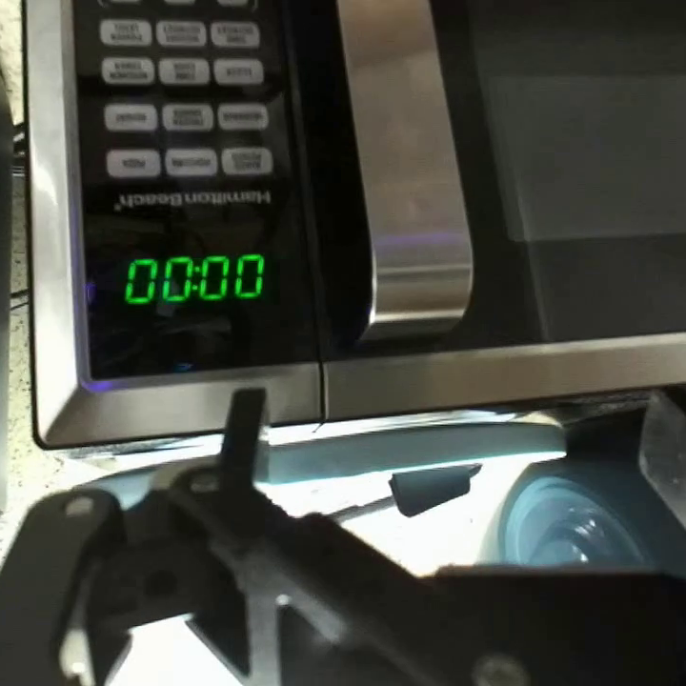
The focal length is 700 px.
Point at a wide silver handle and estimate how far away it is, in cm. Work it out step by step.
Location: (395, 79)
Edge pixels: (360, 170), (456, 163)
Size in pixels = sqrt((456 - 360)**2 + (170 - 163)**2) = 96 px
True size ~ 3.1 cm
Distance from the camera = focal length * true size / size in pixels = 700 * 3.1 / 96 = 22.6 cm
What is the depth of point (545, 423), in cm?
27.8
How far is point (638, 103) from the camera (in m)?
0.279
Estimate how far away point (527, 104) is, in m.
0.266
